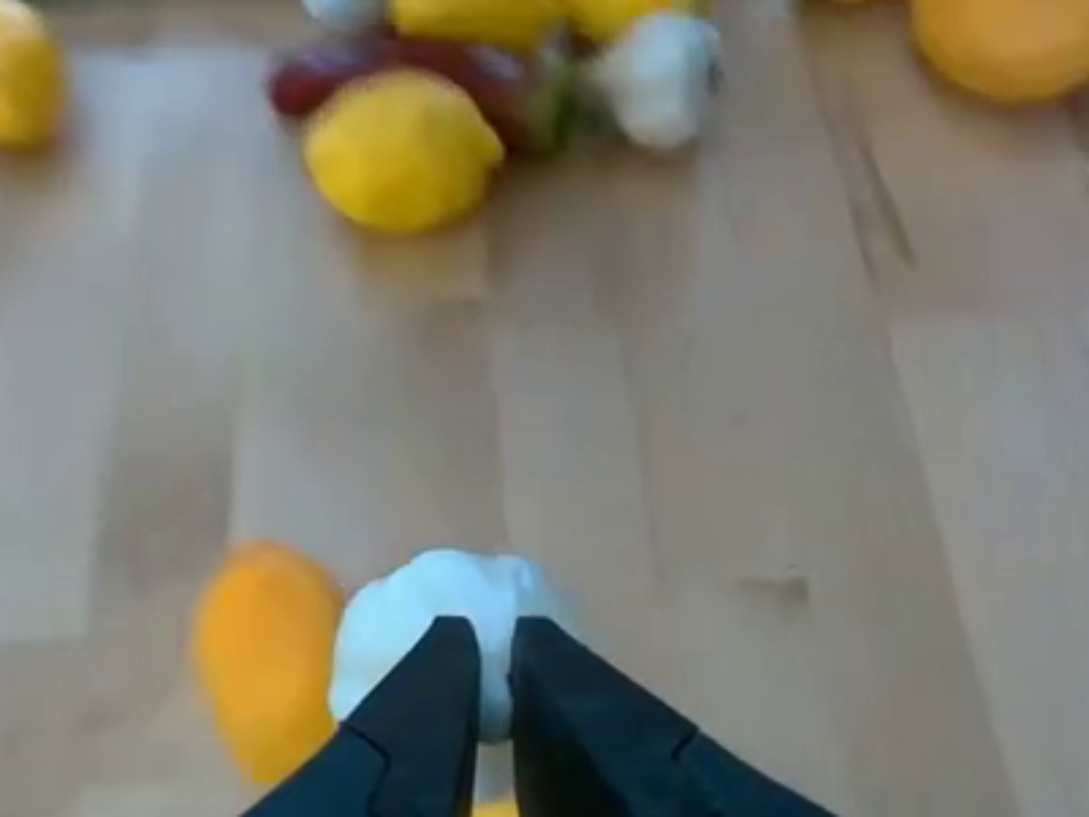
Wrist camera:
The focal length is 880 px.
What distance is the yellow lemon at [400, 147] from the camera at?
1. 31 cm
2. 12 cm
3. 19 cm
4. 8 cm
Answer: 1
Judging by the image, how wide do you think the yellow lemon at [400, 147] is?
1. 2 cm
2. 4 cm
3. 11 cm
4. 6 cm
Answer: 4
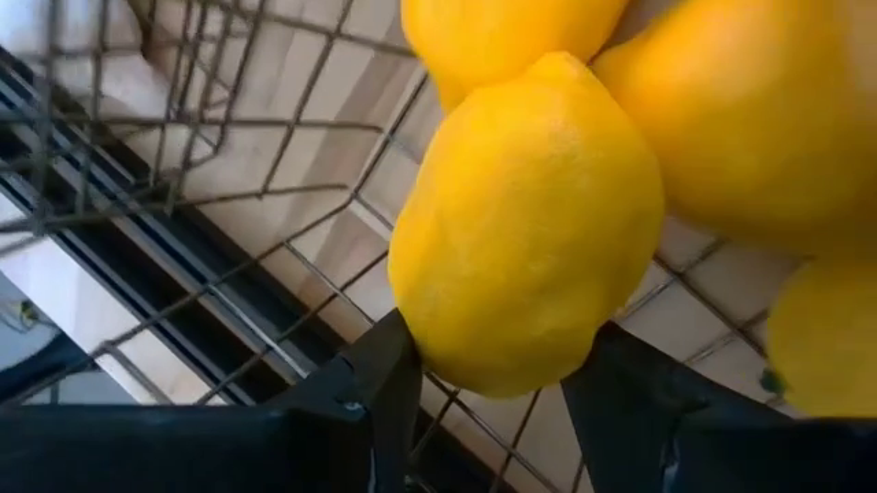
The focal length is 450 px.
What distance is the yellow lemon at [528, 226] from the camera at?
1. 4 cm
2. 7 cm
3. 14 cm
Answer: 2
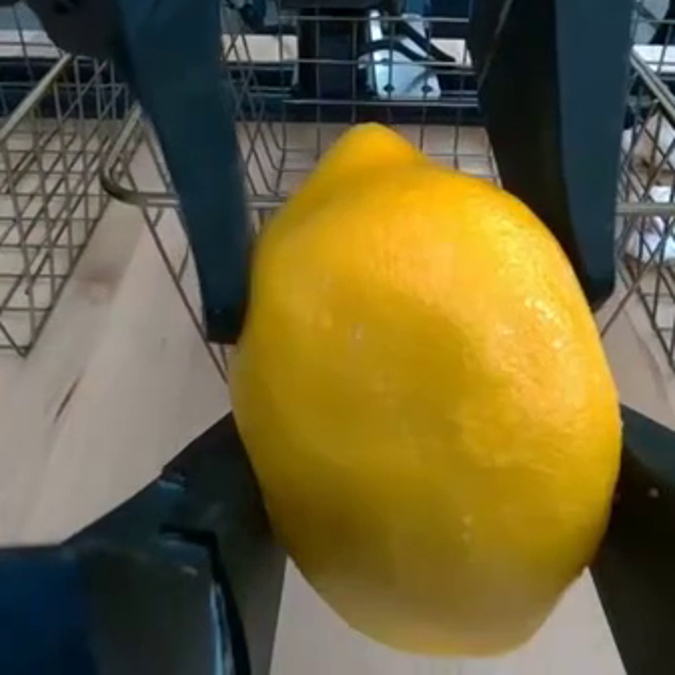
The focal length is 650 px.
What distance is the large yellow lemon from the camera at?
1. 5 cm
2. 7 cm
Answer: 2
